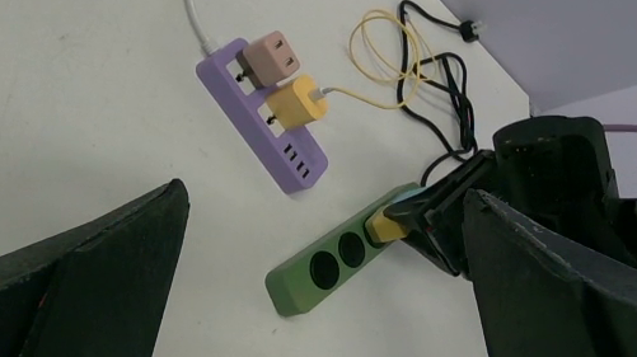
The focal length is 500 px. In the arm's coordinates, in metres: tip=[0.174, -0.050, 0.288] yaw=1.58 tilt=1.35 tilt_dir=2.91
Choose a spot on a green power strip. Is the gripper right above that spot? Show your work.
Green power strip: pixel (322, 268)
Where the gripper would land: (23, 263)
Error right in the picture ~ 0.247 m
Error up in the picture ~ 0.018 m
Picture right, in the arm's axes = (cos(yaw), sin(yaw)) = (cos(1.58), sin(1.58)) = (-0.009, 1.000)
Picture up, in the arm's axes = (-sin(yaw), cos(yaw)) = (-1.000, -0.009)
Move = error right * picture right + error up * picture up = 0.247 * (-0.009, 1.000) + 0.018 * (-1.000, -0.009) = (-0.020, 0.247) m
New position = tip + move = (0.174, -0.050) + (-0.020, 0.247) = (0.154, 0.197) m
Distance to move = sqrt((-0.020)**2 + 0.247**2) = 0.248 m
Lined up (within 0.02 m)? 0.248 >= 0.02, so no
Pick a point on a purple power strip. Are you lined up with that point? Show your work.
Purple power strip: pixel (290, 155)
Where the gripper would land: (23, 263)
Error right in the picture ~ 0.199 m
Error up in the picture ~ 0.121 m
Picture right, in the arm's axes = (cos(yaw), sin(yaw)) = (cos(1.58), sin(1.58)) = (-0.009, 1.000)
Picture up, in the arm's axes = (-sin(yaw), cos(yaw)) = (-1.000, -0.009)
Move = error right * picture right + error up * picture up = 0.199 * (-0.009, 1.000) + 0.121 * (-1.000, -0.009) = (-0.123, 0.198) m
New position = tip + move = (0.174, -0.050) + (-0.123, 0.198) = (0.051, 0.148) m
Distance to move = sqrt((-0.123)**2 + 0.198**2) = 0.233 m
Lined up (within 0.02 m)? 0.233 >= 0.02, so no
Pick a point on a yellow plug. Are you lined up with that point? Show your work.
Yellow plug: pixel (296, 103)
Where the gripper would land: (23, 263)
Error right in the picture ~ 0.172 m
Error up in the picture ~ 0.157 m
Picture right, in the arm's axes = (cos(yaw), sin(yaw)) = (cos(1.58), sin(1.58)) = (-0.009, 1.000)
Picture up, in the arm's axes = (-sin(yaw), cos(yaw)) = (-1.000, -0.009)
Move = error right * picture right + error up * picture up = 0.172 * (-0.009, 1.000) + 0.157 * (-1.000, -0.009) = (-0.159, 0.171) m
New position = tip + move = (0.174, -0.050) + (-0.159, 0.171) = (0.015, 0.121) m
Distance to move = sqrt((-0.159)**2 + 0.171**2) = 0.233 m
Lined up (within 0.02 m)? 0.233 >= 0.02, so no
